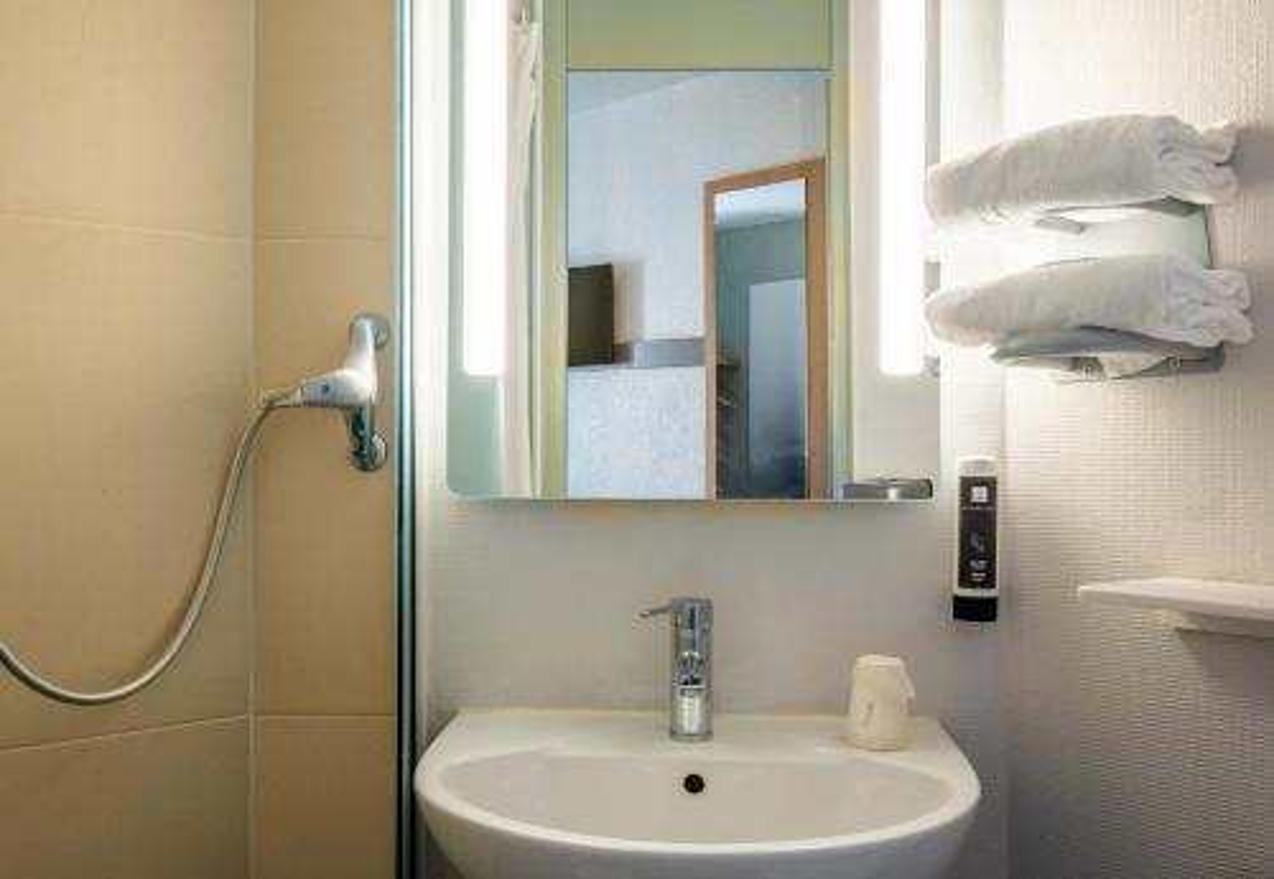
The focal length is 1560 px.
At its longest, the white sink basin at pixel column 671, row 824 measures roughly 56 cm.
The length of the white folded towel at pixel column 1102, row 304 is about 29 cm.
